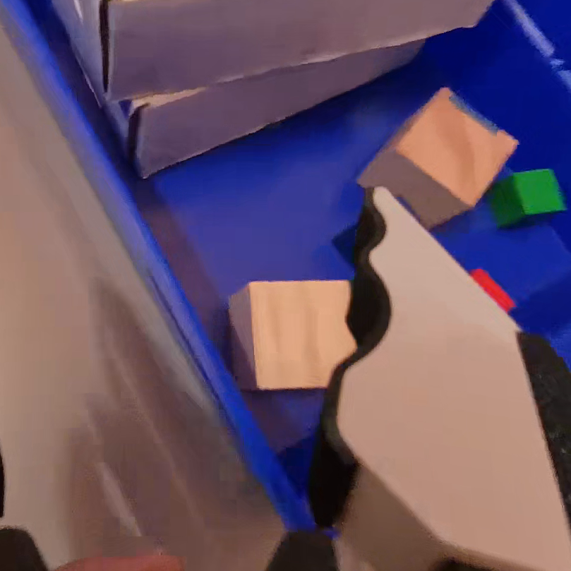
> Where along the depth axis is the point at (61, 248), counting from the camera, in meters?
About 0.234 m.
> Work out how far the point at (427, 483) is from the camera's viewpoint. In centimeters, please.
About 7.4 cm.
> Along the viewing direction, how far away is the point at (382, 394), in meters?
About 0.084 m.
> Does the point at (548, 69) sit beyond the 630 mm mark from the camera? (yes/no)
No.
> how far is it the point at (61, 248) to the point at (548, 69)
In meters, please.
About 0.223 m.
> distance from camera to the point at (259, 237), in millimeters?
About 261 mm.
